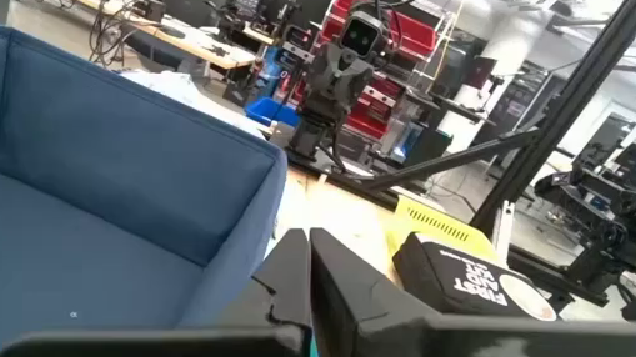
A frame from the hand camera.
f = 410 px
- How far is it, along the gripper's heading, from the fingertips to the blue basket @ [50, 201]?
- 24.2 centimetres
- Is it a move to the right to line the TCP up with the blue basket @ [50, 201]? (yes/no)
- no
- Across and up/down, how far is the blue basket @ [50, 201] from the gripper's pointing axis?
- left by 20.8 centimetres, down by 8.9 centimetres
